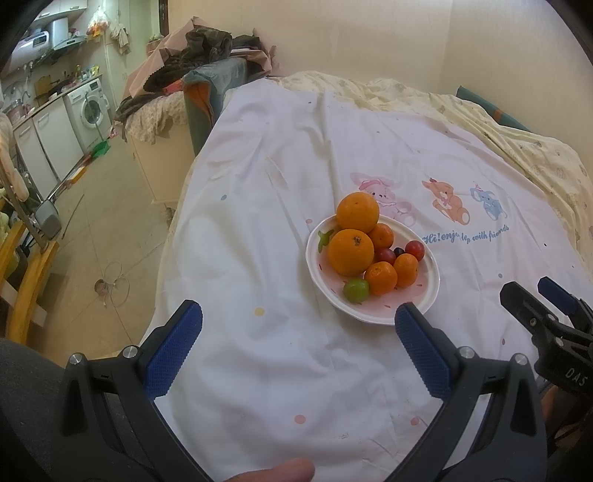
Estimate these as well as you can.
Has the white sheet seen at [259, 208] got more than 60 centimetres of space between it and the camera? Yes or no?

no

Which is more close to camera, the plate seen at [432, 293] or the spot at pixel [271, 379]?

spot at pixel [271, 379]

